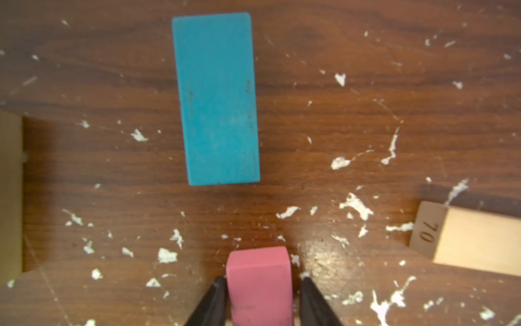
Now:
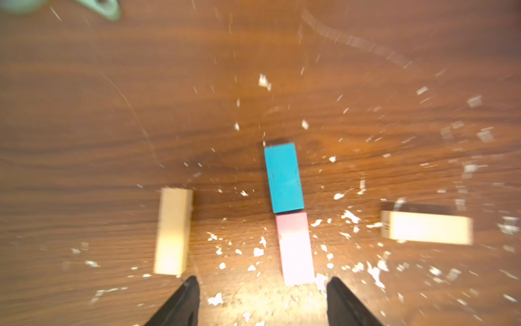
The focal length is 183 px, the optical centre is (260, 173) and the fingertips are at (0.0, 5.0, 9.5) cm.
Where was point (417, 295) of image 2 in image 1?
out of view
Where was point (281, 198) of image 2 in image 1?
[207, 153]
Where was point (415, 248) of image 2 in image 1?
[464, 274]
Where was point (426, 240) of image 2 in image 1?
[494, 267]
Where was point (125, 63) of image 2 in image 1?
out of view
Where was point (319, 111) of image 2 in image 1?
out of view
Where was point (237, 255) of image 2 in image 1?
[124, 257]
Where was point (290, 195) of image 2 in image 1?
[230, 149]
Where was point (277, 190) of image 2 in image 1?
[199, 133]
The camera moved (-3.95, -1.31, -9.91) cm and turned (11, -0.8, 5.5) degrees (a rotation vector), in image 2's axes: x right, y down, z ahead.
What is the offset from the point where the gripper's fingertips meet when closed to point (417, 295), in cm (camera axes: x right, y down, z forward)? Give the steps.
Same point in image 1: out of view, so can't triangulate
Depth by eye ≈ 18.3 cm
Right of the camera ≈ 15.8 cm
Down from the camera ≈ 11.4 cm
Offset = (right, down, depth) − fingertips = (15.8, 11.4, 18.3) − (0.0, 5.0, 9.5) = (15.8, 6.4, 8.8) cm
Between the fingers? no
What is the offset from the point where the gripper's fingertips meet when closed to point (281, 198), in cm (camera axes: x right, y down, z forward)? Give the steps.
Same point in image 1: (207, 153)
Lens distortion: small
With the camera's turn undone = (207, 153) rotated by (-11, 0.8, -5.5) degrees = (210, 193)
Shift in x = 210 − 281 = -71 px
Pixels from centre = 210 − 260 = -50 px
Depth = (focal length × move right − pixels from centre × move ahead) ÷ shift = (183 × (-3.95) − (-50) × (-9.91)) ÷ (-71) = (-722.85 − 495.5) ÷ (-71) = -1218.35 ÷ (-71) = 17.2 cm
Right of the camera ≈ 2.0 cm
Down from the camera ≈ 2.2 cm
Offset = (right, down, depth) − fingertips = (2.0, 2.2, 17.2) − (0.0, 5.0, 9.5) = (2.0, -2.8, 7.7) cm
Between the fingers? no
